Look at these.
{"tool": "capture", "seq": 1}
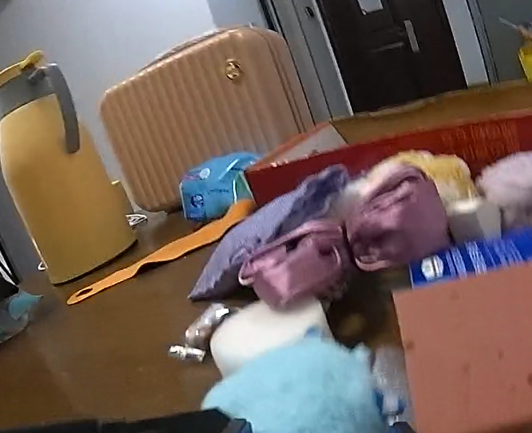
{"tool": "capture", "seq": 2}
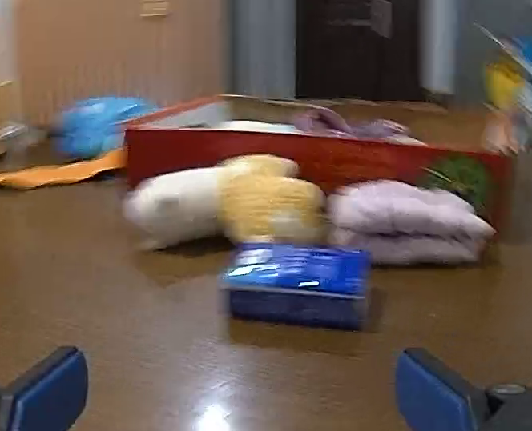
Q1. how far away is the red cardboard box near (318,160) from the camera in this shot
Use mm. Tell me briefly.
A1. Estimated at 441 mm.

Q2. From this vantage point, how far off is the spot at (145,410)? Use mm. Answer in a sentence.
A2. I'd estimate 236 mm.

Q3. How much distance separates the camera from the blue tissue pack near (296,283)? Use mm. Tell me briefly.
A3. Close to 303 mm.

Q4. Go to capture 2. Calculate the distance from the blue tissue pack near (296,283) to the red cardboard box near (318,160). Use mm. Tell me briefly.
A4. Somewhere around 160 mm.

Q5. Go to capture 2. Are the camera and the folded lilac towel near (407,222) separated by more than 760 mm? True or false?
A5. false

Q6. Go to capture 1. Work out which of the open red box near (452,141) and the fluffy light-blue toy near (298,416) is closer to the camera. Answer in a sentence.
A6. The fluffy light-blue toy is the nearer one.

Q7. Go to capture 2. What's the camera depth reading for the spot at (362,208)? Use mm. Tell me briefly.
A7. 373 mm from the camera.

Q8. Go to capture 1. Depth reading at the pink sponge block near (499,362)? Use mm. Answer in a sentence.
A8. Its depth is about 142 mm.

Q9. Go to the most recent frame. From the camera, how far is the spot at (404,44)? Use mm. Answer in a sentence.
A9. That's 4592 mm.

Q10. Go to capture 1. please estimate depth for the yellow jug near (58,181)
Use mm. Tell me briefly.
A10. Somewhere near 601 mm.

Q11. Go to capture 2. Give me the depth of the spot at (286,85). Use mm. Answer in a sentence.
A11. The depth is 4969 mm.

